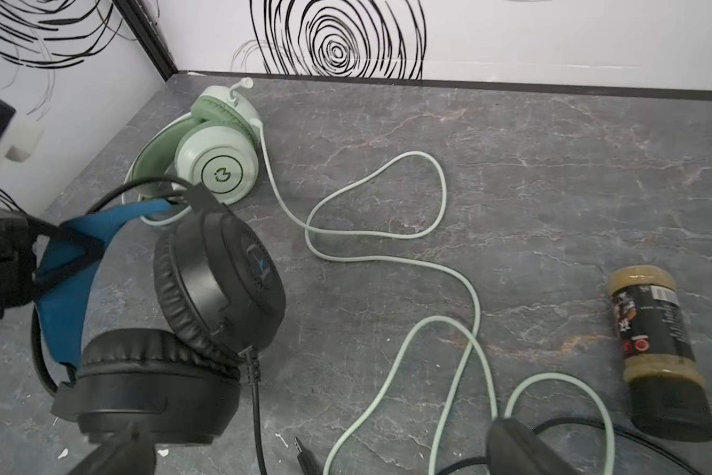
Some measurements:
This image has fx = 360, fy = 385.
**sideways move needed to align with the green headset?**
12.9 cm to the left

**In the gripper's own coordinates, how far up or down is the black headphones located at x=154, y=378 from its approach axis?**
6.7 cm down

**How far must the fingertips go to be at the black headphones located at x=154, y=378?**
13.6 cm

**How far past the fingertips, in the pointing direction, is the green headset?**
35.5 cm

